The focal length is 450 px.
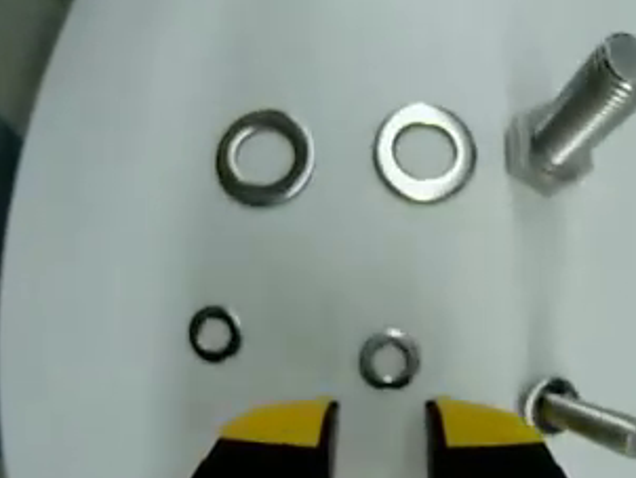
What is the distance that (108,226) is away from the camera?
155 millimetres

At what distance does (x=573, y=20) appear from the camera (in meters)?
0.152

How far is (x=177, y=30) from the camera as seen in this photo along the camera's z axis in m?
0.169

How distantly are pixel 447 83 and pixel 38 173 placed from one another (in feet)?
0.560

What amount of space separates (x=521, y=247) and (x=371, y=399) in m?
0.070

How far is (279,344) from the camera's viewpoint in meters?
0.140

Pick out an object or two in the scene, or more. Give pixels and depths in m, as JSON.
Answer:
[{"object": "small upright steel bolt", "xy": [592, 422], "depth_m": 0.086}, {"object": "large upright hex-head steel bolt", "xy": [586, 110], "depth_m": 0.098}]

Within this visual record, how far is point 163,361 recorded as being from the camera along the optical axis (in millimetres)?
143

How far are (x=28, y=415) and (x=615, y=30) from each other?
11.78 inches

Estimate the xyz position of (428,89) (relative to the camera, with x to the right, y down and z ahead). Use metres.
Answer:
(0.040, -0.054, 0.152)

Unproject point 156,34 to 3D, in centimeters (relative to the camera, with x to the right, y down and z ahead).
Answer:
(-7.2, -8.6, 17.0)

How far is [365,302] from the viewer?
0.140 m

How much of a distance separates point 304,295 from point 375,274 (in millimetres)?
24

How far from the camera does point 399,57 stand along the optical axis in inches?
6.13

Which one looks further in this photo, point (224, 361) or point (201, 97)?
point (201, 97)

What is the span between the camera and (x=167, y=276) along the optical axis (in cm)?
14.9
